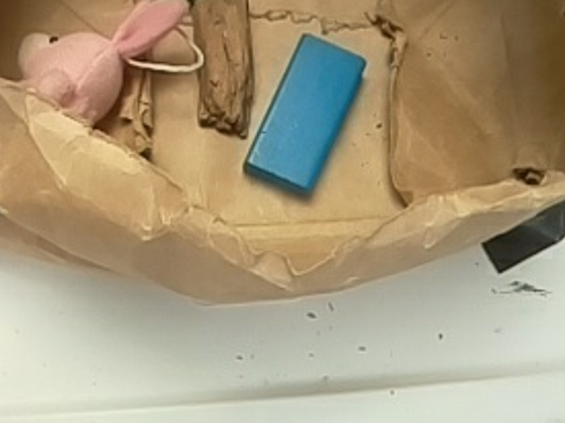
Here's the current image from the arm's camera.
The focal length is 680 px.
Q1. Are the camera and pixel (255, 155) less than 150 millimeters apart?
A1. No.

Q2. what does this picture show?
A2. it shows an open brown paper bag or box holding a few small items, sitting on a white surface.

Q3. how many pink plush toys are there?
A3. there's one pink plush toy.

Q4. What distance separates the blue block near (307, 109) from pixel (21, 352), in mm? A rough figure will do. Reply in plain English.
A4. The direct distance between the blue block near (307, 109) and pixel (21, 352) works out to 155 millimeters.

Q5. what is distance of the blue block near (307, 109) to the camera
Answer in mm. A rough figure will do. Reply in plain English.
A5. The estimated depth of the blue block near (307, 109) from the camera is 287 millimeters.

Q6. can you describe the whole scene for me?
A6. a crumpled brown paper container sits on a white surface, with a pink plush toy, a piece of wood and a blue block inside it. there are small dark specks scattered around on the white surface, and something black is at the right edge.

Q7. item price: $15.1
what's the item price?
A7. it's $15.1

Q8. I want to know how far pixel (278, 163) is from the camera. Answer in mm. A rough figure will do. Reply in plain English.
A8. The picture puts pixel (278, 163) at a depth of 281 millimeters.

